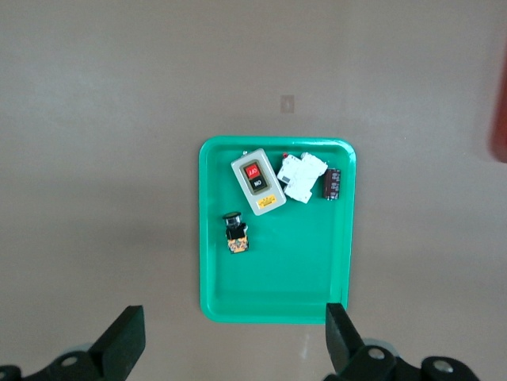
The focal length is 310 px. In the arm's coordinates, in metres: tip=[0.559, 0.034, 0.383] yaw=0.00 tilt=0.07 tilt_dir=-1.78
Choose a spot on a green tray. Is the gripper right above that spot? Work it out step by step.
Green tray: pixel (293, 270)
Where the gripper would land: (252, 199)
Offset right in the picture ≈ 0.071 m
Offset up in the picture ≈ -0.142 m
Picture right, in the arm's axes = (cos(yaw), sin(yaw)) = (cos(0.00), sin(0.00)) = (1.000, 0.000)
Picture up, in the arm's axes = (-sin(yaw), cos(yaw)) = (0.000, 1.000)
Move = offset right × picture right + offset up × picture up = 0.071 × (1.000, 0.000) + (-0.142) × (0.000, 1.000) = (0.071, -0.142) m
Target = tip + move = (0.559, 0.034) + (0.071, -0.142) = (0.630, -0.108) m
Distance to move = √(0.071² + (-0.142)²) = 0.159 m
Lined up (within 0.02 m)? 0.159 ≥ 0.02, so no
